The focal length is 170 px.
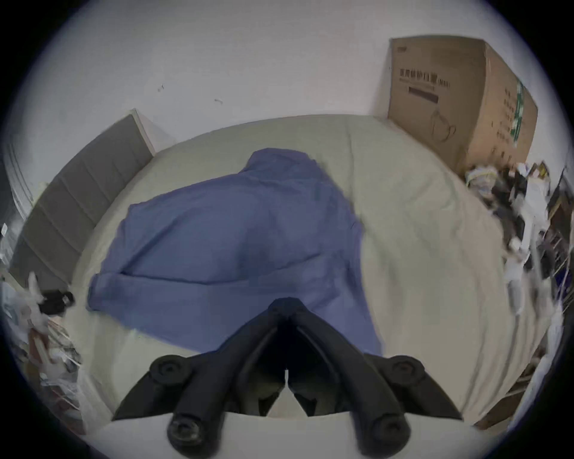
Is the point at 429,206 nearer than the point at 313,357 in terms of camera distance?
No

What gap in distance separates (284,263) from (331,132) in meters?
0.526

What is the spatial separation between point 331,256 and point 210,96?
982 millimetres

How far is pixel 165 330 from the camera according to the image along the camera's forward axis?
0.608ft

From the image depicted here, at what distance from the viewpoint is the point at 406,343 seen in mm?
142

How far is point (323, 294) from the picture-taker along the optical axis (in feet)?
0.663

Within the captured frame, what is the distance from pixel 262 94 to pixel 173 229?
78.5 centimetres

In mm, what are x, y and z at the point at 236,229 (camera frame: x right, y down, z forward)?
(-88, -1, 290)

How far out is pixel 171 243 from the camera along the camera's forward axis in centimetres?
29.1

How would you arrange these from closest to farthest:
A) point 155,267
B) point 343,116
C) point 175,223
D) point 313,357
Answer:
point 313,357, point 155,267, point 175,223, point 343,116

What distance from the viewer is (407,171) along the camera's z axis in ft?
1.144

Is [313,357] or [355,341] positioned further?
[355,341]

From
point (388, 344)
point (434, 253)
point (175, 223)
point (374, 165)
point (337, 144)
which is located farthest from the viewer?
point (337, 144)

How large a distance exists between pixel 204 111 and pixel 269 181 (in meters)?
0.792

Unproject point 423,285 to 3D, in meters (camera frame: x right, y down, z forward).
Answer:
(0.195, 0.079, 0.182)

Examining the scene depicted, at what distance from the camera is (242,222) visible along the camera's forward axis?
29.7 centimetres

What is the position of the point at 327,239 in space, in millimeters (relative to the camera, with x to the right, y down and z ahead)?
(62, 15, 252)

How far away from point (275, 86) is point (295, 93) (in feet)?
0.357

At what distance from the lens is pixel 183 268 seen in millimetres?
252

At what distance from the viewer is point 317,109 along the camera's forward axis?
733 mm

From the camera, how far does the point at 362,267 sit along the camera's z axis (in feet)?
0.718

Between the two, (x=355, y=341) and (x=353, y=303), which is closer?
(x=355, y=341)

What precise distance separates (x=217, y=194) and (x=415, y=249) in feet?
1.308
